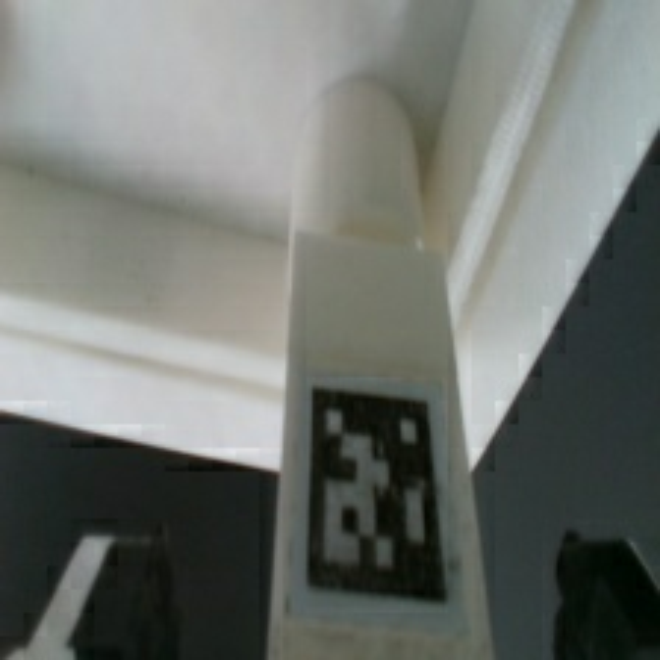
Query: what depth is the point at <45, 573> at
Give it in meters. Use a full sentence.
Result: The distance between the lens and the point at <45, 573> is 0.241 meters.
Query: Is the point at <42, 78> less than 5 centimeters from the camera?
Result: no
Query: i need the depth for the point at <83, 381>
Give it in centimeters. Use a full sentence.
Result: Measured from the camera, the point at <83, 381> is 12.5 centimeters away.
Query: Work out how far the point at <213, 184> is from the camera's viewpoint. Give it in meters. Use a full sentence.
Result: The distance between the lens and the point at <213, 184> is 0.128 meters.
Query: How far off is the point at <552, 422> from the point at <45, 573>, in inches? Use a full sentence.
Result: A straight line from the point at <45, 573> to the point at <552, 422> would be 9.7 inches long.
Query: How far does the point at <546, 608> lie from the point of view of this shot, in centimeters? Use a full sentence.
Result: Along the camera's viewing axis, the point at <546, 608> is 26.5 centimeters out.
